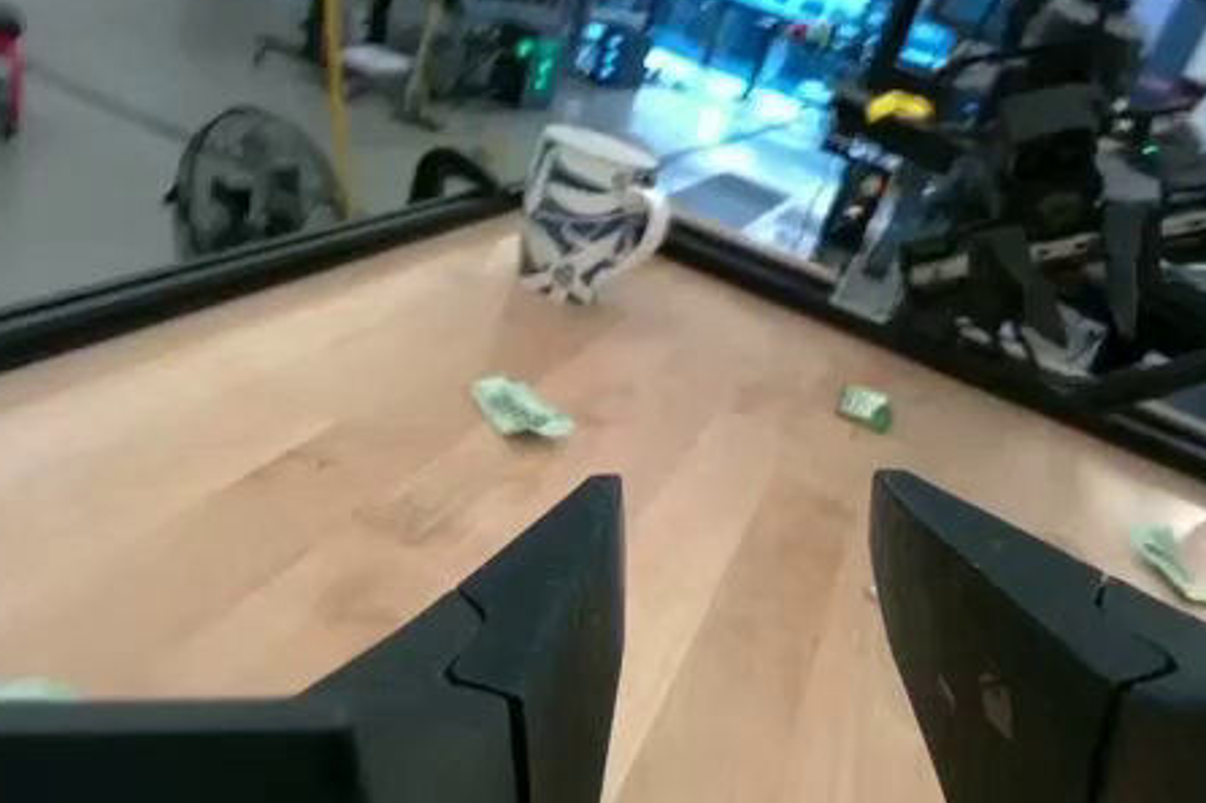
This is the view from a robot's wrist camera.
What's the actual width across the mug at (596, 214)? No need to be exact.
10 centimetres
